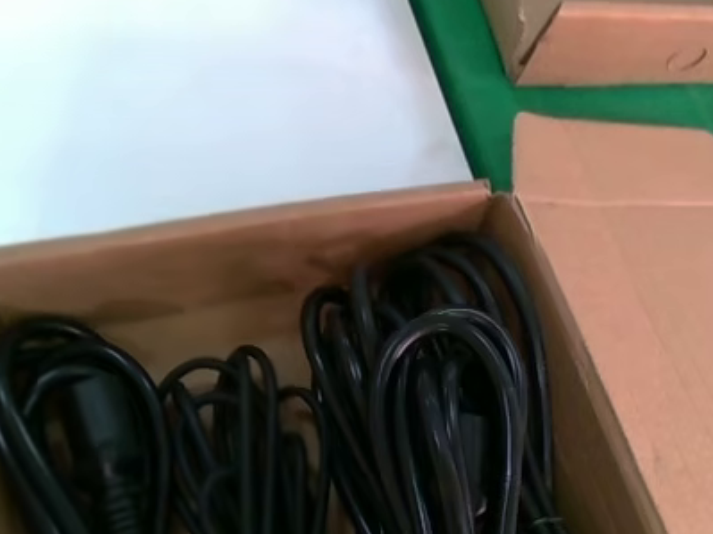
Of the pair point x=227, y=431 and point x=329, y=90, the one farther out is point x=329, y=90.
The estimated distance from point x=601, y=334 to point x=562, y=350 is 1.6 centimetres.
The real-world distance between point x=25, y=417 and point x=703, y=434 is approximately 22.9 centimetres.
